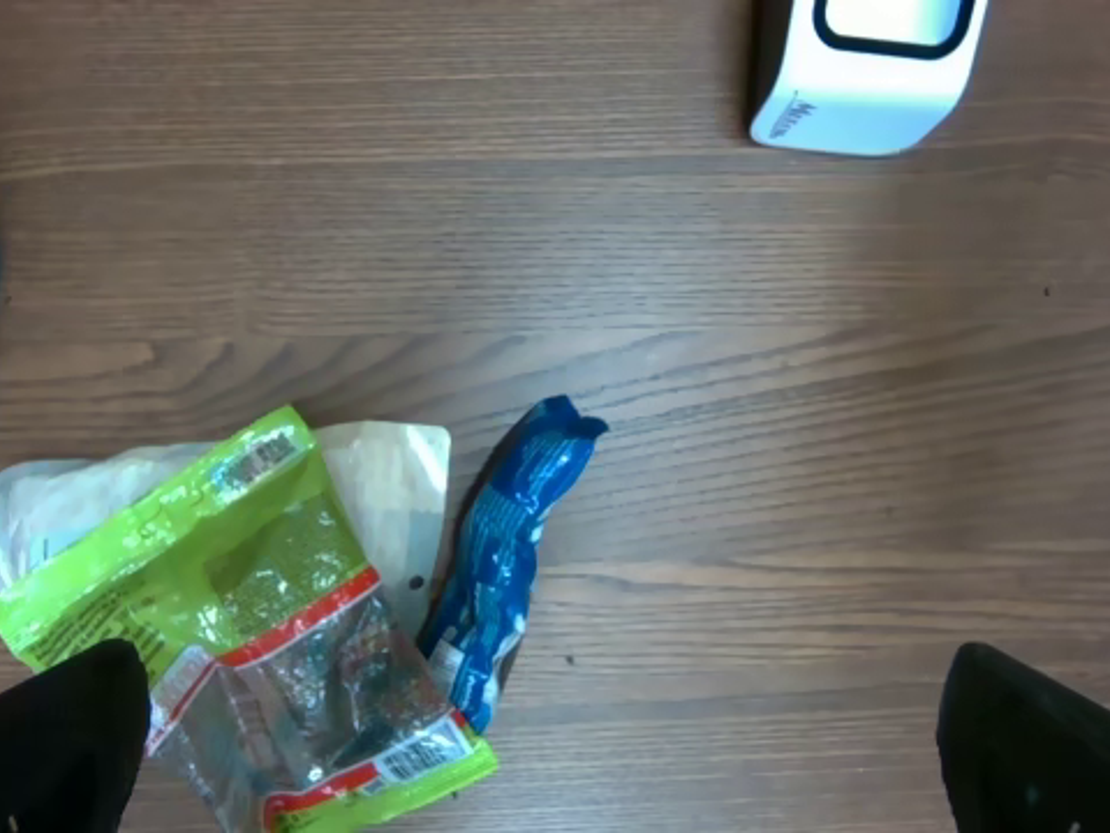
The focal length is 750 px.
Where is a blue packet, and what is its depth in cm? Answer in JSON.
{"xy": [542, 454], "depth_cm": 34.4}
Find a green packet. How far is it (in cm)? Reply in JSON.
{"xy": [311, 732], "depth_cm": 31.8}
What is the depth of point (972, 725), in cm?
8.3
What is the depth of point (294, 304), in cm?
38.2
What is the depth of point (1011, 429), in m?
0.407
